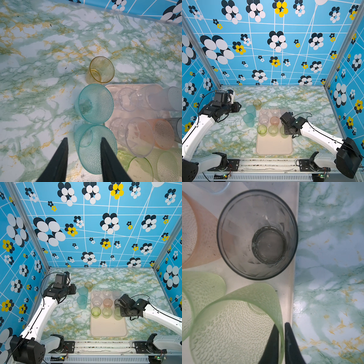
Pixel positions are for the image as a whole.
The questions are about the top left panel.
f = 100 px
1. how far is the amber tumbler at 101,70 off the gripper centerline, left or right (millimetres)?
65 millimetres to the right.
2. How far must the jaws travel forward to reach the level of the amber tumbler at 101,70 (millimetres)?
About 277 millimetres.
